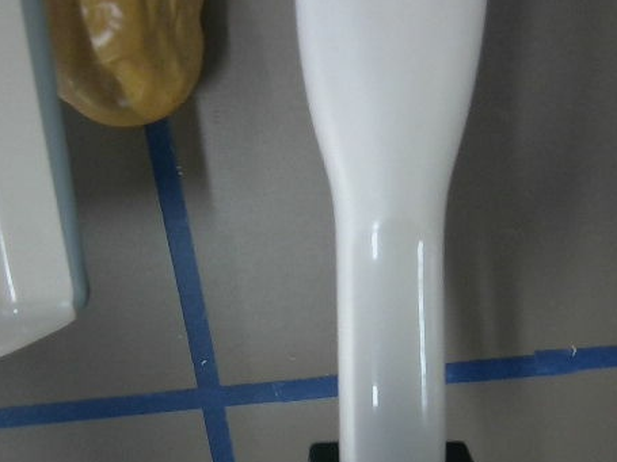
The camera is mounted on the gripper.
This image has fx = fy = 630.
Measured point to point, the surface at x=452, y=259 and the surface at x=118, y=184 are 0.13 meters apart.
Behind the surface at x=385, y=374, at a greater camera distance, sits the surface at x=579, y=413, by 0.12 meters.
The range from the camera to the surface at x=118, y=184 is 0.25 meters.
Along the camera's viewing axis, the surface at x=452, y=259 is 0.24 meters out.
Of the surface at x=491, y=178 and the surface at x=368, y=431, the one in front from the camera's view is the surface at x=368, y=431.
The camera is separated from the surface at x=346, y=121 by 0.14 meters.
Straight-line distance, the surface at x=491, y=178 to the surface at x=346, y=121: 0.12 meters.
